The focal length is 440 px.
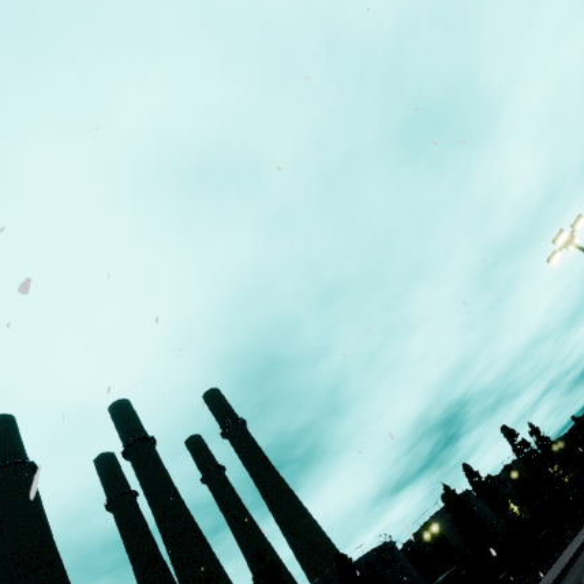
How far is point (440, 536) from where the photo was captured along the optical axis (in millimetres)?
49845

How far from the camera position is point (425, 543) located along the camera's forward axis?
58.7m

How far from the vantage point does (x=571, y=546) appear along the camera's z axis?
110 ft

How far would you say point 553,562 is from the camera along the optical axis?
35.4m
